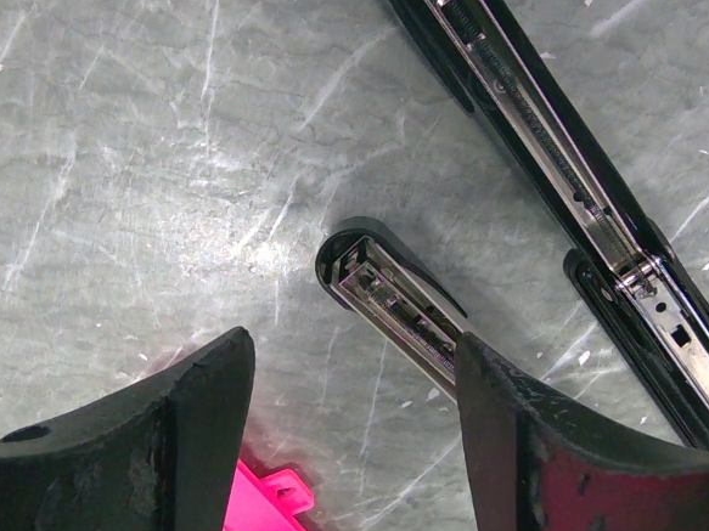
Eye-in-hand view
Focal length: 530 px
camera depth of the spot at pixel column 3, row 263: 208 millimeters
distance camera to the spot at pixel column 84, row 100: 183 millimeters
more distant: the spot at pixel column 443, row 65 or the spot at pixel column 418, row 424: the spot at pixel column 418, row 424
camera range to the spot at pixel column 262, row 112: 184 millimeters
